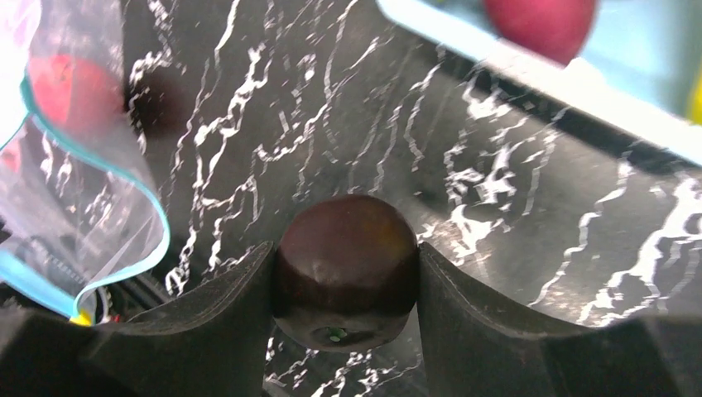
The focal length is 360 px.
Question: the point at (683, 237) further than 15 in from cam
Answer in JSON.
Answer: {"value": false}

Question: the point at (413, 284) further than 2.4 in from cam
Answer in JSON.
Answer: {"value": true}

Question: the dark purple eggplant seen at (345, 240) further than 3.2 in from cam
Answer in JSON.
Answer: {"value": true}

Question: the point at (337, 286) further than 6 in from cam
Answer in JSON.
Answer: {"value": false}

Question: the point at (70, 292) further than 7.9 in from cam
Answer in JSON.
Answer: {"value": true}

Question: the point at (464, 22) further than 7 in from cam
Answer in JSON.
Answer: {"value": true}

